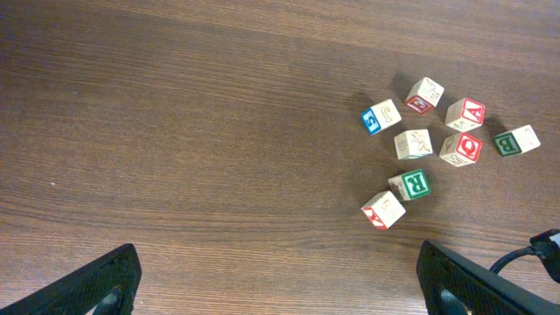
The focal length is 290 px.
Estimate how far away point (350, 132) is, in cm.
36.6
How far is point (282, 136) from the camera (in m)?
0.352
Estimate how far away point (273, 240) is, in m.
0.323
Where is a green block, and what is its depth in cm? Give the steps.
Position in the image: (415, 179)
Edges: (412, 172), (420, 196)
Apparent size = √((420 - 412)² + (196 - 172)²) = 25 px
Real size ≈ 2.9 cm
Depth = focal length × real size / apparent size = 290 × 2.9 / 25 = 33.6 cm
